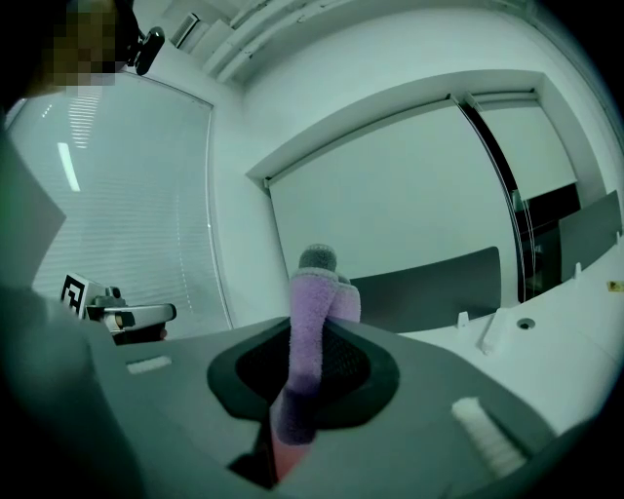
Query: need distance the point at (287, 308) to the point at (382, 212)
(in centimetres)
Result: Roughly 83.5 cm
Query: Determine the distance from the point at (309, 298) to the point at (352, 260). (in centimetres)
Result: Roughly 71.5 cm
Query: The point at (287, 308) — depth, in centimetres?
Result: Roughly 95.6 cm
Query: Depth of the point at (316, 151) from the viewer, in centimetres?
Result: Roughly 82.1 cm
